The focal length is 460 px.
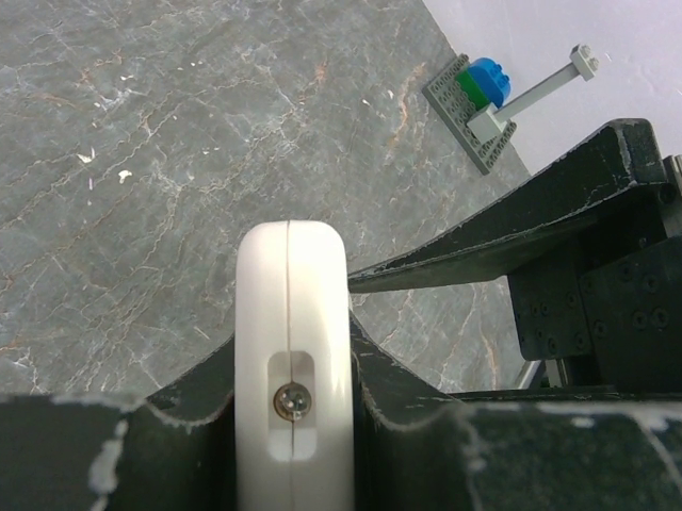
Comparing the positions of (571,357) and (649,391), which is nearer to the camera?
(649,391)

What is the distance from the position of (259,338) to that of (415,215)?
0.417m

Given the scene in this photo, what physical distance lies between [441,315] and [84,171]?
0.325 meters

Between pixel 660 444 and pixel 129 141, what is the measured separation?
0.328 m

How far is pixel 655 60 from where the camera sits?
551 millimetres

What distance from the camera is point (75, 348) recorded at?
24.4cm

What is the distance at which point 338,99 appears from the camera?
17.63 inches

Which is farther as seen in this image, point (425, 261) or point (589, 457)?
point (425, 261)

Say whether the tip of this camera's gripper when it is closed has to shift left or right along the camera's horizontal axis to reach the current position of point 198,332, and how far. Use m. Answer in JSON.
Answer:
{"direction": "left", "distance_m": 0.080}

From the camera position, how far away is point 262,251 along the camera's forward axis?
0.064m

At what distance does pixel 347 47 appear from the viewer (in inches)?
19.05

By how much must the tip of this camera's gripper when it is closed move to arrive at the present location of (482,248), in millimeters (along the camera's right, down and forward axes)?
(63, -22, 18)

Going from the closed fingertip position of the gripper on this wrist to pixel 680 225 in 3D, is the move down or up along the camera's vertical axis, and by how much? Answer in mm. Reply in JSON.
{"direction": "up", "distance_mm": 28}

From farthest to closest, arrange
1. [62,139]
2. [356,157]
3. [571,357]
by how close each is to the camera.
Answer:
[356,157], [62,139], [571,357]

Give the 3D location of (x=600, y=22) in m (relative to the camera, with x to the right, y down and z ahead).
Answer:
(0.306, -0.276, 0.561)

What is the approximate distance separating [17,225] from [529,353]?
271mm

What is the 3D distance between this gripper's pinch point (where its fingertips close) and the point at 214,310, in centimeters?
17.1

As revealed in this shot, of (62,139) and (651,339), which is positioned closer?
(651,339)

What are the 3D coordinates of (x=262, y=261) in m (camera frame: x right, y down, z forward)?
(-0.011, 0.001, 0.064)

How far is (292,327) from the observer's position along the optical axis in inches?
2.42

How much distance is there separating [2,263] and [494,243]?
247 mm

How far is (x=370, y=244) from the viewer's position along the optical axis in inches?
16.32

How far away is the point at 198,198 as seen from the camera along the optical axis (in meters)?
0.321

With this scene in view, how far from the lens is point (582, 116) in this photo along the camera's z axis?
2.022 feet

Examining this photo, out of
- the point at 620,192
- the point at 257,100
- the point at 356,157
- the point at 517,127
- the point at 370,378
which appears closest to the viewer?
the point at 370,378

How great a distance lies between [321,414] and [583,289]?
0.135 meters

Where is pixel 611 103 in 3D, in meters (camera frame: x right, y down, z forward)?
(0.336, -0.190, 0.594)
